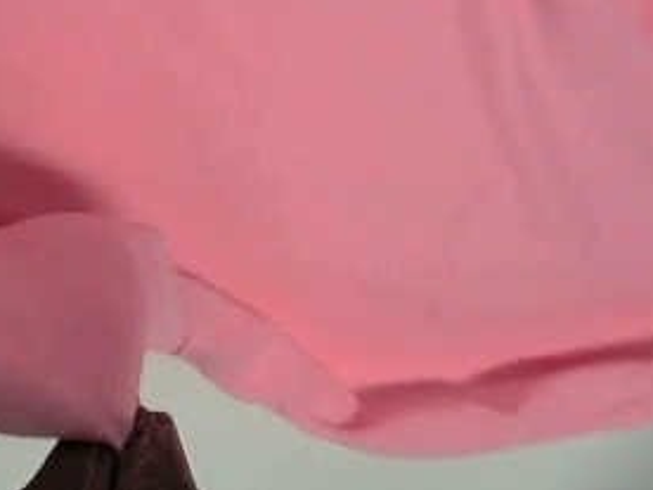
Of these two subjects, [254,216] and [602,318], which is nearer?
[254,216]

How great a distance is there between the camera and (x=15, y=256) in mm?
244

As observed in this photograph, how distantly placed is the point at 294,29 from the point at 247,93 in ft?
0.073

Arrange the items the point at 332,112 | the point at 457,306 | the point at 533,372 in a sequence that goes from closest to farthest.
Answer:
the point at 332,112 → the point at 457,306 → the point at 533,372

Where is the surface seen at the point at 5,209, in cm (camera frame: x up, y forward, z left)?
(1.1, 25.9, 9.2)

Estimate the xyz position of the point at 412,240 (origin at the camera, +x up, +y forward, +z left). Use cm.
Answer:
(0.1, 34.0, -2.9)

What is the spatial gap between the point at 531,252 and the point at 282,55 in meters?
0.146

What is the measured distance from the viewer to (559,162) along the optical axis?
0.357 metres

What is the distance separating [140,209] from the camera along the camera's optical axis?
0.280 m

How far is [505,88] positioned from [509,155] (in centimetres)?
2.7

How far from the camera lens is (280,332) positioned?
33.8cm

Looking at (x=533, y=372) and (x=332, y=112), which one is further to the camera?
(x=533, y=372)

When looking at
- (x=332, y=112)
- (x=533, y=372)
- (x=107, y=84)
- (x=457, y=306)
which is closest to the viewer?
(x=107, y=84)

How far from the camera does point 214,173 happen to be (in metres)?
0.286

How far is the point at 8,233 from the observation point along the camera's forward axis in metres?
0.254

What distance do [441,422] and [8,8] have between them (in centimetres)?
24.5

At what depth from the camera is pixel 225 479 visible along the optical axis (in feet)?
1.200

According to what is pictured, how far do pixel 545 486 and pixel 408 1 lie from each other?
28.4 centimetres

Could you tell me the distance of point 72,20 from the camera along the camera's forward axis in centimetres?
24.0

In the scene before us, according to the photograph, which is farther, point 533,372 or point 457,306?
point 533,372

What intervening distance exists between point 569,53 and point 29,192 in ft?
0.607

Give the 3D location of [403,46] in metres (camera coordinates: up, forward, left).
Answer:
(0.060, 0.297, -0.022)

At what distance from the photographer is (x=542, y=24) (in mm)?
321
